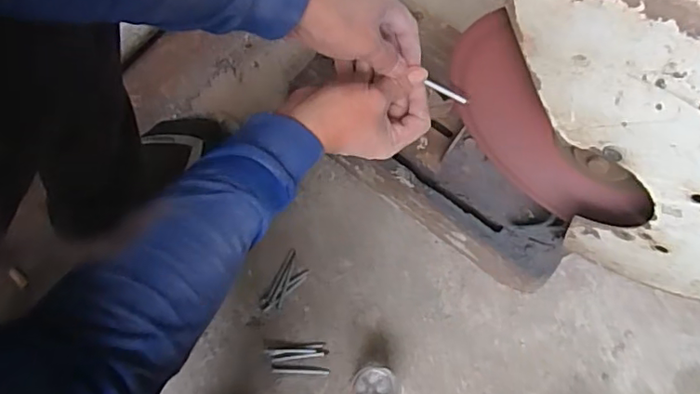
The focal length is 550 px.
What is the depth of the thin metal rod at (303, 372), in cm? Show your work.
Opposite edges: (271, 372), (329, 372)
Real size ≈ 7.4 cm
Size in pixels = 329 - 271 = 58 px
Distance from the camera = focal length × real size / size in pixels = 550 × 7.4 / 58 = 70.2 cm
